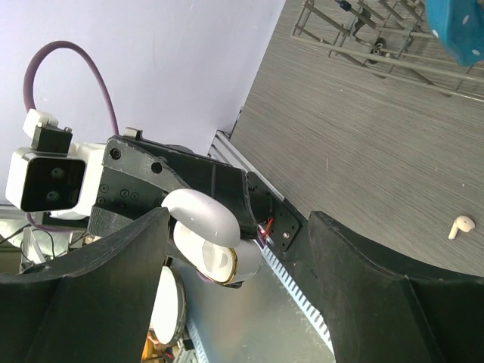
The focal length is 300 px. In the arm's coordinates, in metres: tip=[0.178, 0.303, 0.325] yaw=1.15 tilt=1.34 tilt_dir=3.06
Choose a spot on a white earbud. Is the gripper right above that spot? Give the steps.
White earbud: at (463, 223)
Where the gripper would land: (237, 216)
Offset right in the image ≈ 0.001 m
Offset up in the image ≈ 0.024 m (measured parallel to the ground, though from here the point appears below the landing spot)
Image right, in the arm's axes = (cos(yaw), sin(yaw)) = (cos(1.15), sin(1.15)) = (0.408, 0.913)
Image up, in the arm's axes = (-sin(yaw), cos(yaw)) = (-0.913, 0.408)
Move = offset right × image right + offset up × image up = 0.001 × (0.408, 0.913) + 0.024 × (-0.913, 0.408) = (-0.022, 0.011) m
Goal = tip + move = (0.178, 0.303) + (-0.022, 0.011) = (0.156, 0.314) m
Length of the move = √((-0.022)² + 0.011²) = 0.025 m
Lined up (within 0.02 m)? 0.025 ≥ 0.02, so no
